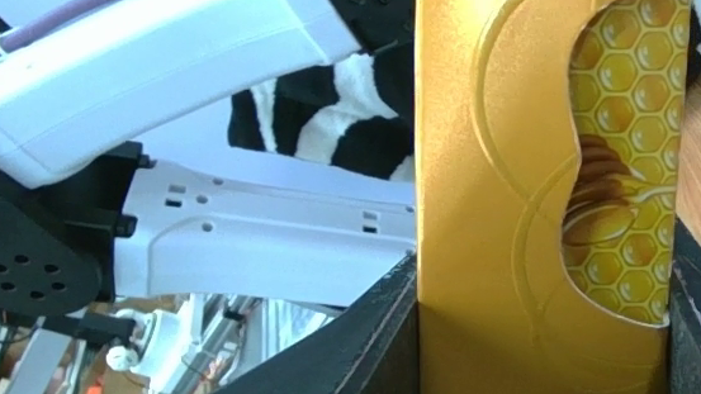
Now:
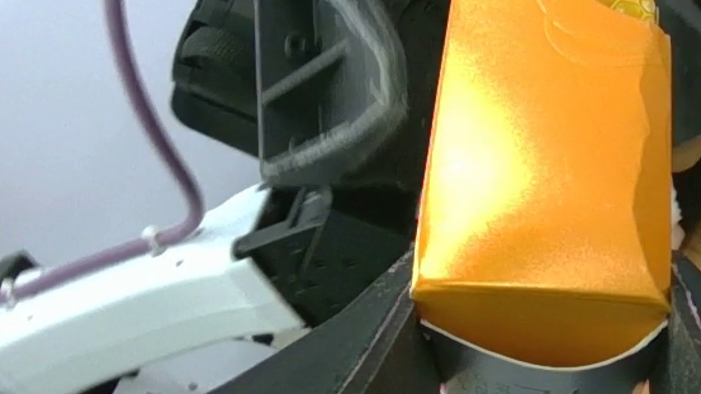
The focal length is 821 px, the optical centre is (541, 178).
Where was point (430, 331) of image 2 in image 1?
moved
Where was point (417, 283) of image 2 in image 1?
moved
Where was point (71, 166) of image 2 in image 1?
out of view
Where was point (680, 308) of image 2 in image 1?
on the gripper
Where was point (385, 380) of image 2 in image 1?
on the gripper
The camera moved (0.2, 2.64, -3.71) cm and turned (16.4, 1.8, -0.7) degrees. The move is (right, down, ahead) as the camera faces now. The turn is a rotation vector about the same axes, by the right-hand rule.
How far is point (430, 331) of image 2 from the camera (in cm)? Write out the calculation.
Same point in image 1: it moved, so can't triangulate
Depth by eye ≈ 12.6 cm
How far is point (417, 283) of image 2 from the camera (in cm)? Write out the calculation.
Same point in image 1: it moved, so can't triangulate
Depth by eye ≈ 11.9 cm
